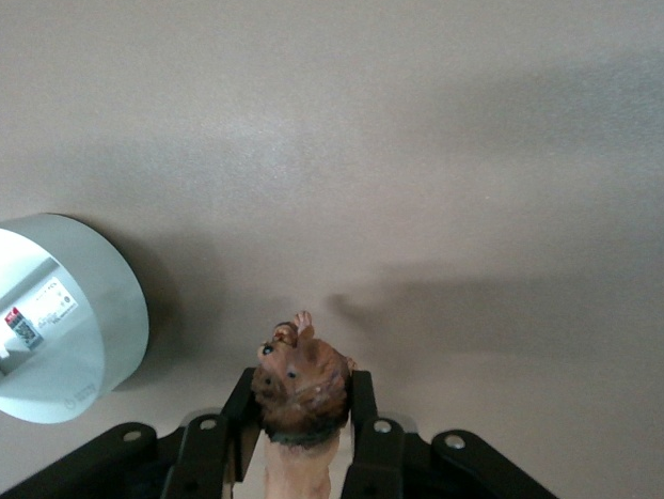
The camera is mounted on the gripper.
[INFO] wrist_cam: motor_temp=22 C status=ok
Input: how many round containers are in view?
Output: There is one round container, at the left edge.
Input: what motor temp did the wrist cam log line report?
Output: 22 C
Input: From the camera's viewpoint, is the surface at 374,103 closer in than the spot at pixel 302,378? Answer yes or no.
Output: No.
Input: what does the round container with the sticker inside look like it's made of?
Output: Smooth plastic, by the look of it.
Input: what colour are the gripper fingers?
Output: The gripper fingers are black.
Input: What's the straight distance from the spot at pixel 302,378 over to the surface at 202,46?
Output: Straight line: 16.1 centimeters.
